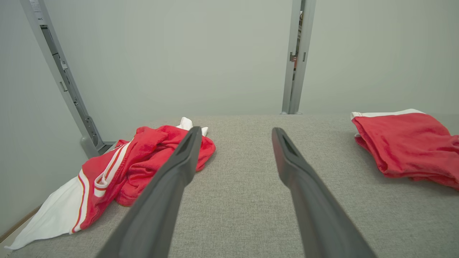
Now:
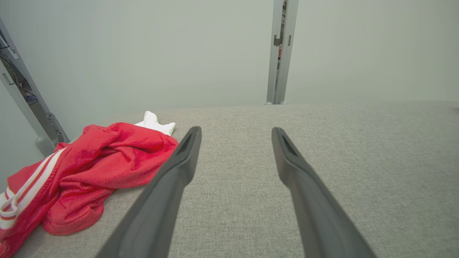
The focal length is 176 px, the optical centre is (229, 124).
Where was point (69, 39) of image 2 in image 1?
[111, 54]
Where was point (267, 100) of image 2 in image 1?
[282, 110]
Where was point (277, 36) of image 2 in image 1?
[292, 53]
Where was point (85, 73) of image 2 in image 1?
[122, 83]
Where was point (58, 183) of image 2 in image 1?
[128, 169]
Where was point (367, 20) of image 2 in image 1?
[377, 39]
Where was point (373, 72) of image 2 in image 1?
[384, 85]
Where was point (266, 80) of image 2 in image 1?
[282, 92]
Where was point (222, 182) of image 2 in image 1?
[249, 173]
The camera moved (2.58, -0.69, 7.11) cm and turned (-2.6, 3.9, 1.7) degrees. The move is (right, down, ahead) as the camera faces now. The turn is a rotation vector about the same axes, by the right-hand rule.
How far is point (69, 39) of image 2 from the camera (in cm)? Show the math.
In image 1: (111, 54)
Lens distortion: too large to triangulate
Estimated depth ≈ 60.0 cm
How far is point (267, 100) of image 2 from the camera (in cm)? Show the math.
In image 1: (282, 110)
Lens distortion: small
Corrected for the turn = (282, 110) rotated by (2.6, -3.9, -1.7) degrees = (269, 101)
Parallax in x = 269 - 267 = 2 px, too small to triangulate
Estimated depth ≈ 75.1 cm
